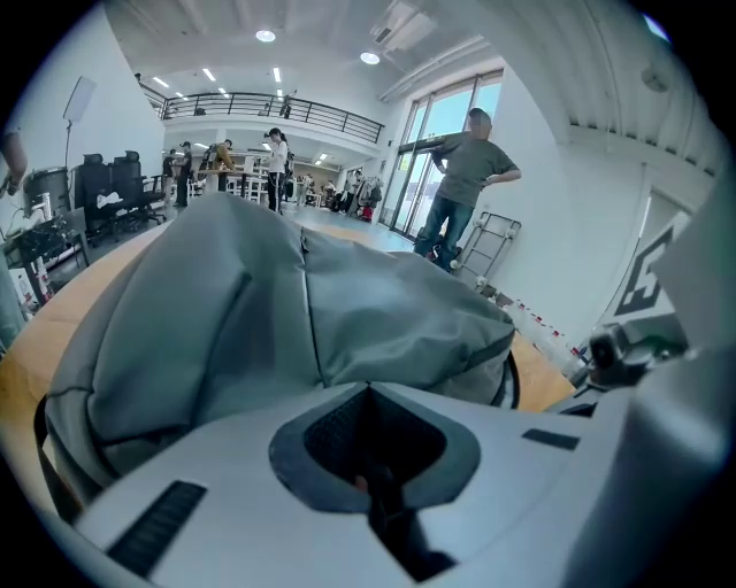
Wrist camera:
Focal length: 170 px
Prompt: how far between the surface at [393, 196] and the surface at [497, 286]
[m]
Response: 4.117 m

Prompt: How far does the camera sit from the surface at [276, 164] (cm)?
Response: 223.5 cm

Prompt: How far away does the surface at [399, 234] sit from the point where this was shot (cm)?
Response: 471.6 cm

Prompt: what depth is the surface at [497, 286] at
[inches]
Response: 83.4 in

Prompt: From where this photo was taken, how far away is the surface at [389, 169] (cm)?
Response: 471.8 cm

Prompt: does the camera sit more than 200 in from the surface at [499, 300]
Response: no

